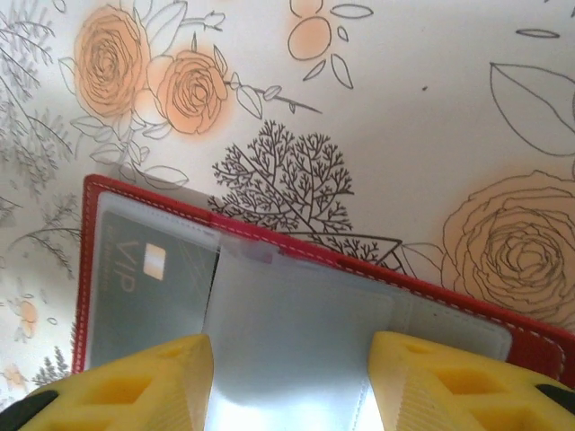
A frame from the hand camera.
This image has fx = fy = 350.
**Someone faces the lens and wants the thin credit card at (153, 283). Starting from the wallet at (290, 310), which way should they reach, their left or right?**
right

**With left and right reversed by mistake, which of the thin credit card at (153, 283) or the wallet at (290, 310) would be picked as 'the one on the left'?**
the wallet

